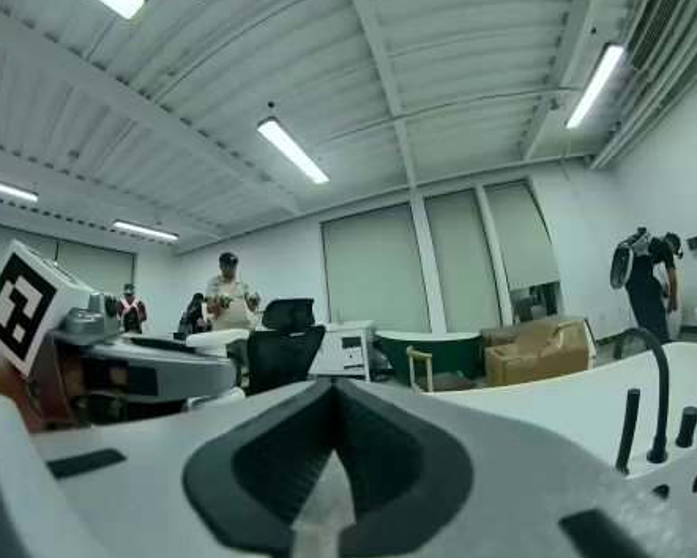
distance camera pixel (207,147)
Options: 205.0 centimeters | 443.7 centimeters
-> 205.0 centimeters
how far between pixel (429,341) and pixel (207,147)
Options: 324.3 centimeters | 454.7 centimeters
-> 324.3 centimeters
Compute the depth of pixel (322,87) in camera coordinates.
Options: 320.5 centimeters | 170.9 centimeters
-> 170.9 centimeters
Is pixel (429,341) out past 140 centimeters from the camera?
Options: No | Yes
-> Yes
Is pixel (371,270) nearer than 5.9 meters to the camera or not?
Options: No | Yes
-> Yes
